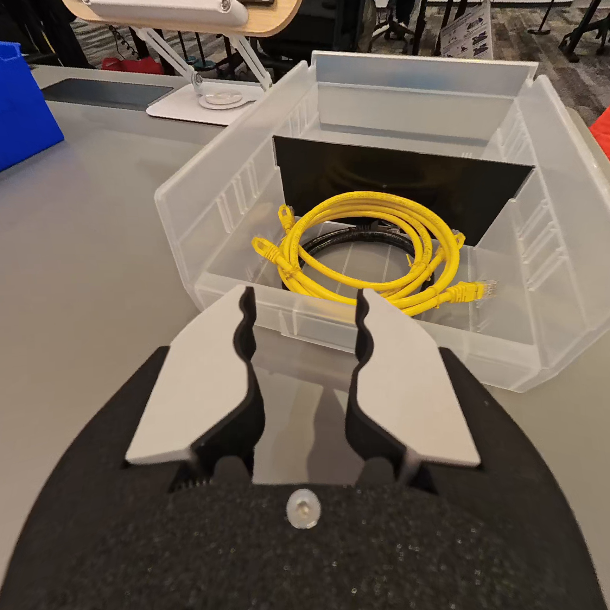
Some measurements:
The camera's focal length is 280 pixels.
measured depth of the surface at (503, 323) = 177 mm
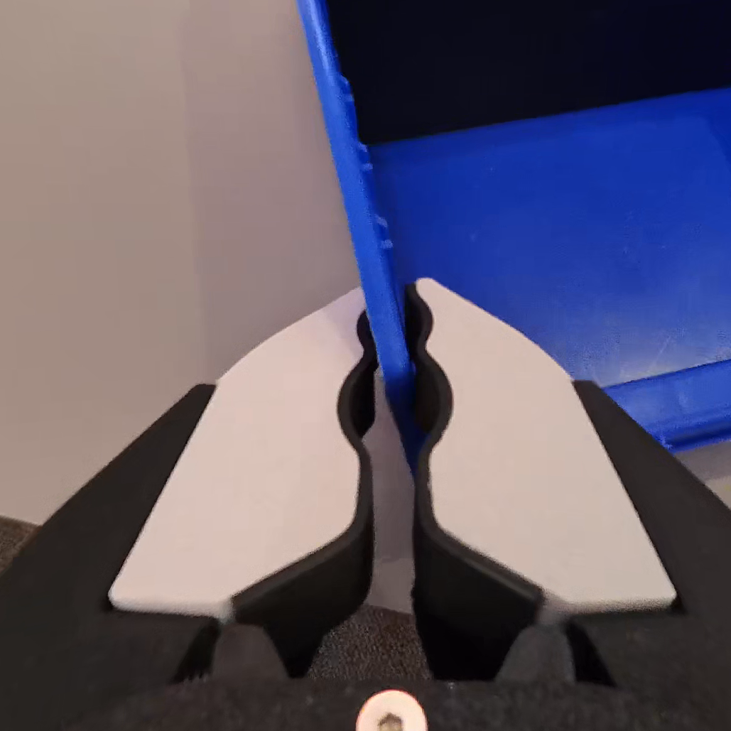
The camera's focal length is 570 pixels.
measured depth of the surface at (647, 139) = 228 mm
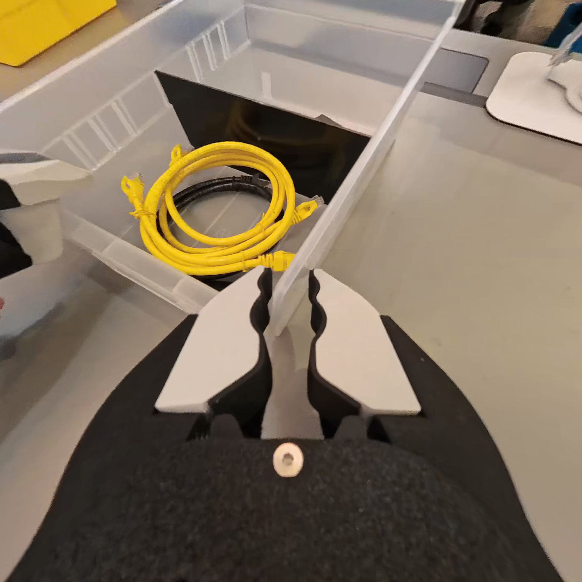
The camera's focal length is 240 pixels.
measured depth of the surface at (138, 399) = 64 mm
